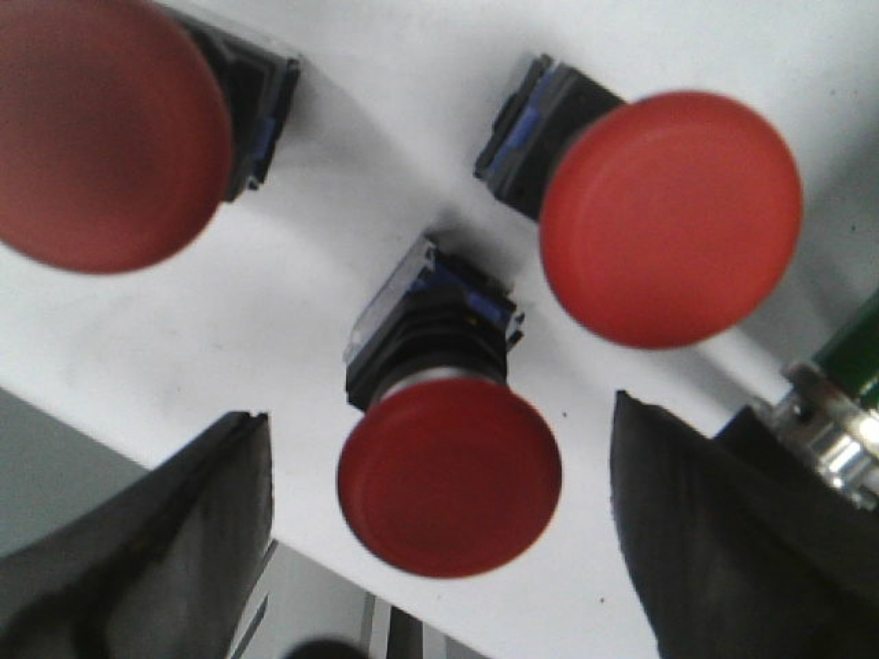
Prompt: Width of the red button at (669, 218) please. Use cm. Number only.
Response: 3.7

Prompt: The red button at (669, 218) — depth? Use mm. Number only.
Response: 96

